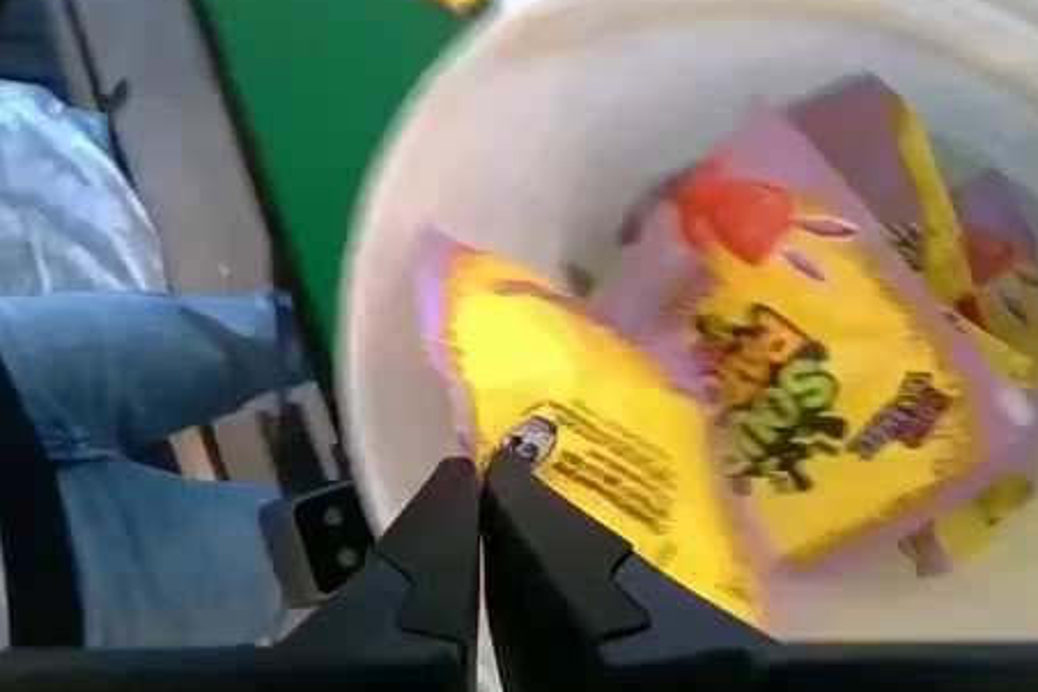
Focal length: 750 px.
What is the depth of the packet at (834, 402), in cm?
14.7
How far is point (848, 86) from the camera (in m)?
0.136
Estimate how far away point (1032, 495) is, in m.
0.134
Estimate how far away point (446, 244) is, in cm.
15.9
